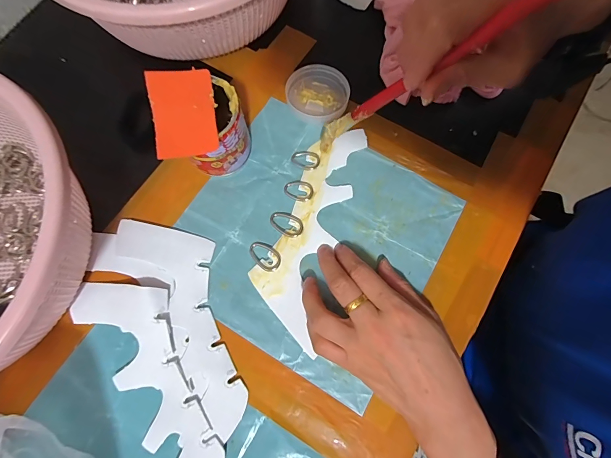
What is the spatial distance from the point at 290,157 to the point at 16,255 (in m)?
0.276

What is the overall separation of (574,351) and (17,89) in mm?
443

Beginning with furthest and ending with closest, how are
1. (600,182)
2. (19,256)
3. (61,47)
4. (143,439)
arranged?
(600,182) → (61,47) → (19,256) → (143,439)

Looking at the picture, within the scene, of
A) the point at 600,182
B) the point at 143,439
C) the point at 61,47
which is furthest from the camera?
the point at 600,182

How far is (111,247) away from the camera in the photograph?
31.2 centimetres

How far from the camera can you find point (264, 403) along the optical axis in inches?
10.96

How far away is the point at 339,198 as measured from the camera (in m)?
0.325

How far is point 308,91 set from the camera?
1.161 feet

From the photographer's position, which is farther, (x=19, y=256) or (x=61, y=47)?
(x=61, y=47)

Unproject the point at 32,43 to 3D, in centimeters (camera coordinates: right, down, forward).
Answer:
(-31.3, -21.4, 37.8)

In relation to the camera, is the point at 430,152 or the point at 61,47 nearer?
the point at 430,152

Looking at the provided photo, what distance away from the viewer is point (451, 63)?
0.685 ft

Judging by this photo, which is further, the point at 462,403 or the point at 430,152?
the point at 430,152

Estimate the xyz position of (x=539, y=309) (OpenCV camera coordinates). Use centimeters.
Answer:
(19.4, 6.6, 27.3)

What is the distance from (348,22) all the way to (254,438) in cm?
48.7

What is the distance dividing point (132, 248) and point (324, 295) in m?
0.185

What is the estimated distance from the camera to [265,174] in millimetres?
333

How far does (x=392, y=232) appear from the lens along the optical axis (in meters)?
0.316

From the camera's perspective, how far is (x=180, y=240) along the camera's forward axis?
12.36 inches

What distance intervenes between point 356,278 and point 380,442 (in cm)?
13.8

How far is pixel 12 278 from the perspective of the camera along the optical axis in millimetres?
304

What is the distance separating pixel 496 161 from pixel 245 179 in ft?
0.847

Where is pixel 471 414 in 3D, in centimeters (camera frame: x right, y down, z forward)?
(12.1, 13.5, 24.0)
